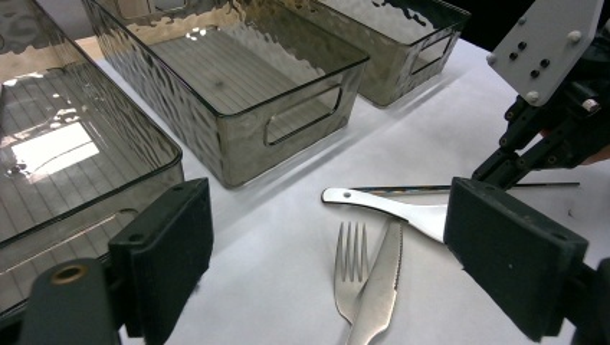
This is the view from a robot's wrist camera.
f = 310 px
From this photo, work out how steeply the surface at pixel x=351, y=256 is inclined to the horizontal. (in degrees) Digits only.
2

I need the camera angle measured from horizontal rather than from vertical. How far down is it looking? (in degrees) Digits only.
48

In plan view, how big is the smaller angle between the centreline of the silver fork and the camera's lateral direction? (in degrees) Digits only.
83

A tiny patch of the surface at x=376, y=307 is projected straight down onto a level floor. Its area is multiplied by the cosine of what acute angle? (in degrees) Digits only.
9

